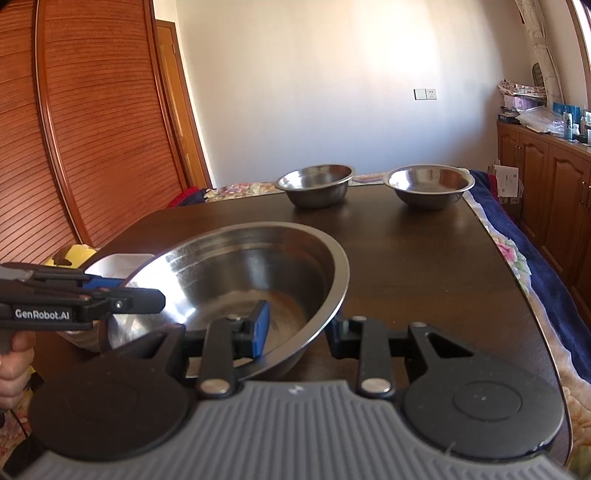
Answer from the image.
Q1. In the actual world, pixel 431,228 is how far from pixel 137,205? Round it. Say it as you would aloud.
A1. one hundred nineteen centimetres

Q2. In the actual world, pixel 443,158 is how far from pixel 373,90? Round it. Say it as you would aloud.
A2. seventy-three centimetres

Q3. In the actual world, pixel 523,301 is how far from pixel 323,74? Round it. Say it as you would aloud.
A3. two hundred three centimetres

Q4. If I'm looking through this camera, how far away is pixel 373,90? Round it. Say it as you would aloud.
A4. one hundred seventy centimetres

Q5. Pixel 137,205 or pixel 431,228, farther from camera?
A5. pixel 137,205

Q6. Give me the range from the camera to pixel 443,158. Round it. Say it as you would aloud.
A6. one hundred seventy-nine centimetres

